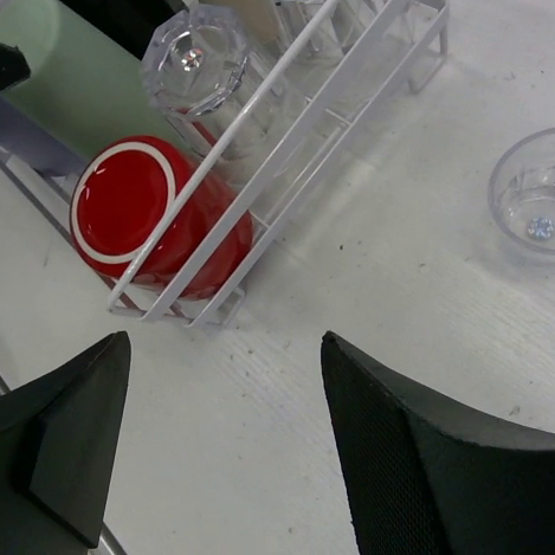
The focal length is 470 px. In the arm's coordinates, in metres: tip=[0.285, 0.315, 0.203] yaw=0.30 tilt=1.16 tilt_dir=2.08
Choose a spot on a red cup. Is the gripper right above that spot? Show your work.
Red cup: at (131, 182)
Where the gripper would land: (345, 362)
Offset right in the image ≈ -0.083 m
Offset up in the image ≈ 0.093 m
Image right, in the arm's axes = (cos(yaw), sin(yaw)) = (cos(0.30), sin(0.30)) = (0.955, 0.296)
Image up, in the arm's axes = (-sin(yaw), cos(yaw)) = (-0.296, 0.955)
Move = offset right × image right + offset up × image up = -0.083 × (0.955, 0.296) + 0.093 × (-0.296, 0.955) = (-0.107, 0.064) m
Goal = tip + move = (0.285, 0.315) + (-0.107, 0.064) = (0.178, 0.379) m
Distance to move = √((-0.107)² + 0.064²) = 0.125 m
Lined up (within 0.02 m)? 0.125 ≥ 0.02, so no
